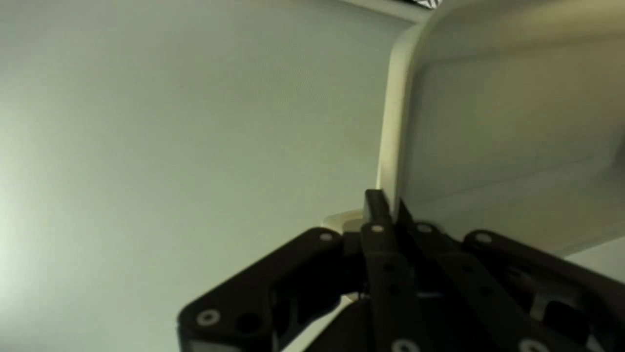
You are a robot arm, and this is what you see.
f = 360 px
Input: Length of the straight line joining the surface at x=80, y=251 and the surface at x=19, y=125, in inches?
Output: About 15.9 inches
Input: What depth would a depth sensor at the camera report for the surface at x=91, y=314, in inches?
Output: About 29.6 inches
Input: What's the camera depth reading for the surface at x=80, y=251, in inches?
Output: About 31.2 inches
Input: What depth would a depth sensor at the camera report for the surface at x=72, y=191, in inches?
Output: About 32.9 inches
Input: How far away does the surface at x=162, y=276 sit from the point where this was shot, in inches?
Output: About 29.0 inches
Input: how far away is the surface at x=19, y=125 from the camera in this shot
(in inches)
Output: About 36.3 inches
Input: Of the two, the surface at x=497, y=303 and the surface at x=84, y=235, which is closest to the camera?
Output: The surface at x=497, y=303
